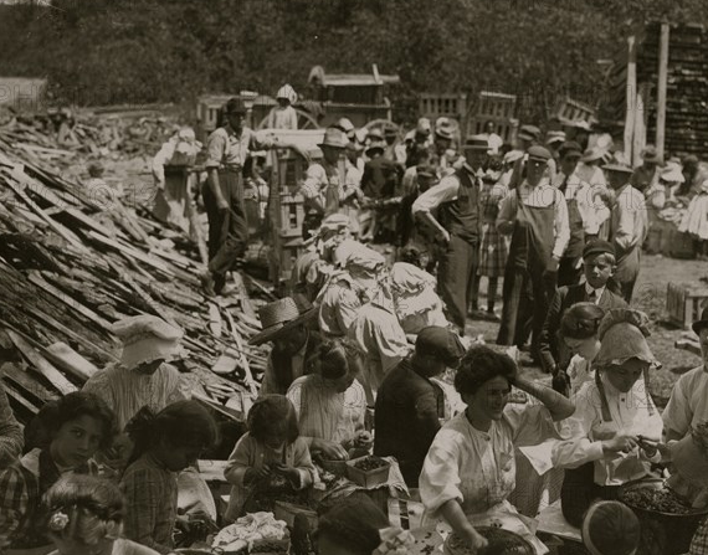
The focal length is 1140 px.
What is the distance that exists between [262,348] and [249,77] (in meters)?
24.9

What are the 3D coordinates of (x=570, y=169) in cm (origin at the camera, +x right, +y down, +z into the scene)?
(222, -111, 1169)

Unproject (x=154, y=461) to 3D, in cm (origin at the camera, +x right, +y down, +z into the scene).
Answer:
(-94, 87, 539)

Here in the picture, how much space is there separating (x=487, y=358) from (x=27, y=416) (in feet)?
10.4

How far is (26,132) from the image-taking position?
24.7 m

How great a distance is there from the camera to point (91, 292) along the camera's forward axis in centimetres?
958

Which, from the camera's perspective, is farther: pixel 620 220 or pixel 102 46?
pixel 102 46

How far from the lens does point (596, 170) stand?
12.7 meters

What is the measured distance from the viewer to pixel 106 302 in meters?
9.67

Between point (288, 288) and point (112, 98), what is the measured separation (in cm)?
2606

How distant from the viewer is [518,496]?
6.58 m

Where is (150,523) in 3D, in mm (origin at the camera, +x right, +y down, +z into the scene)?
(-942, 1140, 5305)

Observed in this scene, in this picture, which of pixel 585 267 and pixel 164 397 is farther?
pixel 585 267

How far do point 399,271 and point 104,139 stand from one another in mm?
21190

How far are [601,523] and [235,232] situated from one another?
8.90m

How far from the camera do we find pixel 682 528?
544cm

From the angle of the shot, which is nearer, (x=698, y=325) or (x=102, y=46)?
(x=698, y=325)

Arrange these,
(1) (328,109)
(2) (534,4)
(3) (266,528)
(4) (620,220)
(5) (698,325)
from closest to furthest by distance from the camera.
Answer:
(3) (266,528), (5) (698,325), (4) (620,220), (1) (328,109), (2) (534,4)

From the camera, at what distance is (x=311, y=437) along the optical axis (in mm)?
6754

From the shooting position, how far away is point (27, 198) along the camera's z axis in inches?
461

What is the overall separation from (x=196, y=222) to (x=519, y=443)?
9.96m

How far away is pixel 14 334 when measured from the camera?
25.0 feet

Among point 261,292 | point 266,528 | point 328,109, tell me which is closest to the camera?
point 266,528
